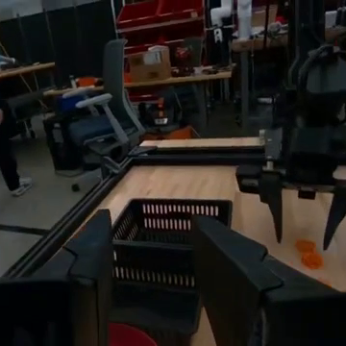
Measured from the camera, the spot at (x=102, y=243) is 8 cm away.
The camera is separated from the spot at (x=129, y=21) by 344 cm.
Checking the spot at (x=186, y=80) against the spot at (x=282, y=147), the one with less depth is the spot at (x=282, y=147).
